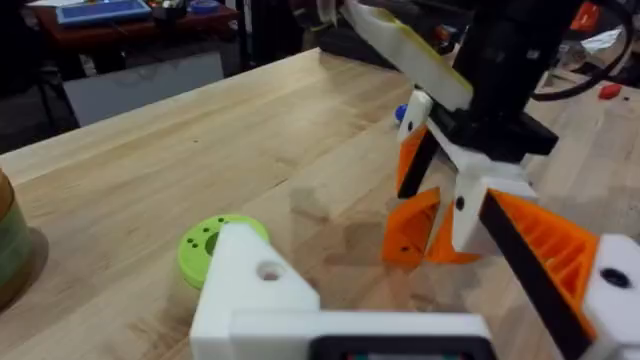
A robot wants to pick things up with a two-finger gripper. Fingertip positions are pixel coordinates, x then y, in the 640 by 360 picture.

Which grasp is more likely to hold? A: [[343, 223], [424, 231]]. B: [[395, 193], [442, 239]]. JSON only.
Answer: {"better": "B", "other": "finger_hits_object"}

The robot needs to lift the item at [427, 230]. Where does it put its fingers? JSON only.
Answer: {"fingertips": [[377, 214], [453, 219]]}

